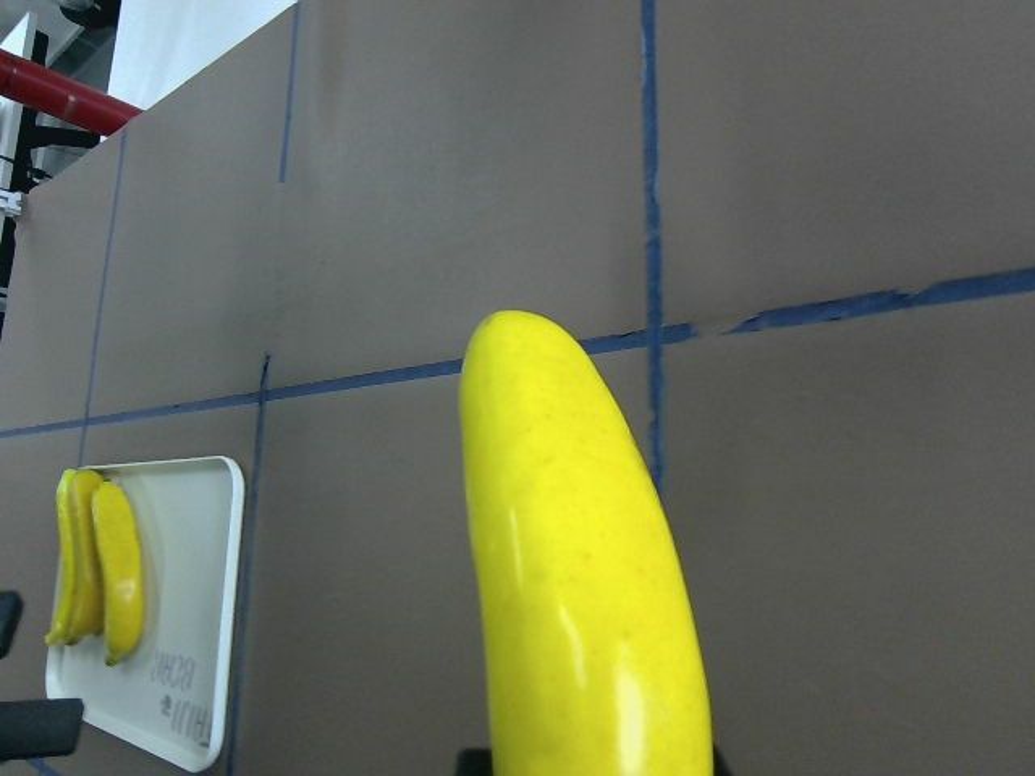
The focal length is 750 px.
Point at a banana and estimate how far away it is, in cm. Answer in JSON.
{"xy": [599, 691], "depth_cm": 10.9}
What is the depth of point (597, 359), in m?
0.45
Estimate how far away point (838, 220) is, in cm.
36.5
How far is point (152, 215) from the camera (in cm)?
90.3
